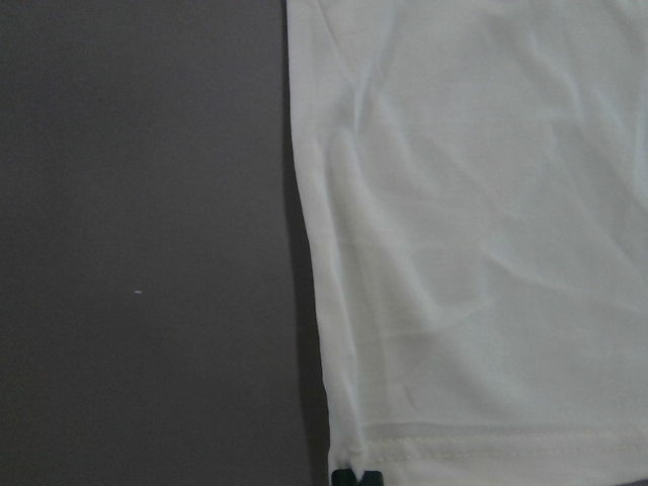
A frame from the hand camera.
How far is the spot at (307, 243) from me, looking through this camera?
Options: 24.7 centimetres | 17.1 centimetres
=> 17.1 centimetres
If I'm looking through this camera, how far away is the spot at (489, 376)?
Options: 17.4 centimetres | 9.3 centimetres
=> 17.4 centimetres
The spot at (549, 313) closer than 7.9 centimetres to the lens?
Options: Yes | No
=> No
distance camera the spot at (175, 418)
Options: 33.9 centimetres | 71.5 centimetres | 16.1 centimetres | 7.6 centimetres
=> 16.1 centimetres
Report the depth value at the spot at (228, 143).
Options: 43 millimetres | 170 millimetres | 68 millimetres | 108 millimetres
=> 170 millimetres
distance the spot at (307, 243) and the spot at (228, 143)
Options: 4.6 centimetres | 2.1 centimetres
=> 4.6 centimetres
